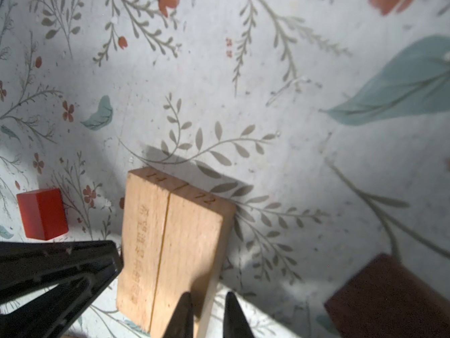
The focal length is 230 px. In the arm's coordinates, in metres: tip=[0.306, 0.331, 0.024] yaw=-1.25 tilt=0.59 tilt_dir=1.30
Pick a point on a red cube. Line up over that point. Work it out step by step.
Red cube: at (39, 203)
Going straight down, the gripper lands at: (208, 302)
Offset right in the image ~ -0.121 m
Offset up in the image ~ 0.026 m
Image right, in the arm's axes = (cos(yaw), sin(yaw)) = (cos(-1.25), sin(-1.25)) = (0.315, -0.949)
Image up, in the arm's axes = (-sin(yaw), cos(yaw)) = (0.949, 0.315)
Move = offset right * image right + offset up * image up = -0.121 * (0.315, -0.949) + 0.026 * (0.949, 0.315) = (-0.013, 0.123) m
Target = tip + move = (0.306, 0.331) + (-0.013, 0.123) = (0.293, 0.454) m
Length of the move = sqrt((-0.013)**2 + 0.123**2) = 0.124 m
Lined up to begin with (within 0.02 m)? 0.124 >= 0.02, so no
